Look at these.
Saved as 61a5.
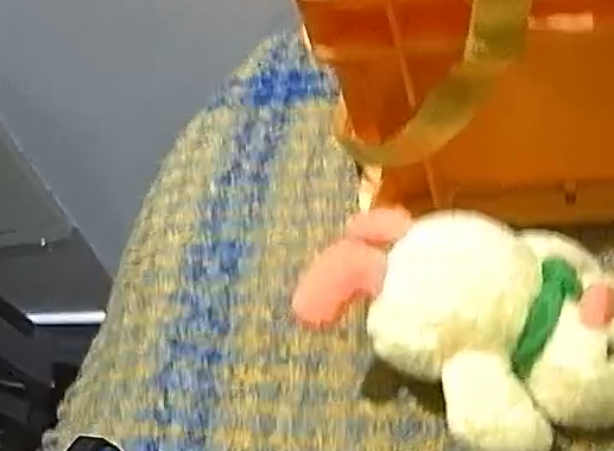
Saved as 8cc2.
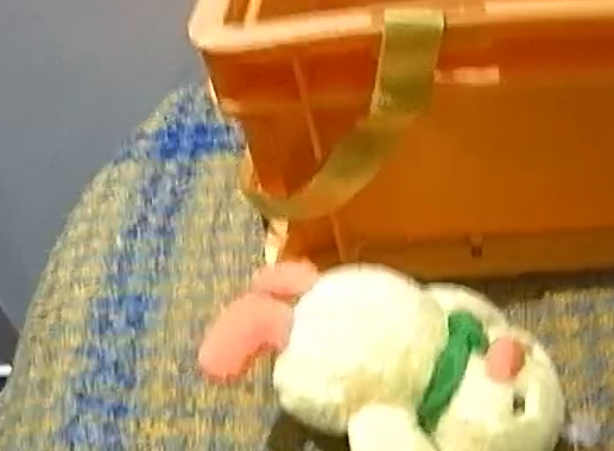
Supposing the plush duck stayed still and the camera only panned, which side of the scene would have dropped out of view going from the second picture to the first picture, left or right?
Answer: right
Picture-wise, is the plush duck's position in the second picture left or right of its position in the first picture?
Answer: left
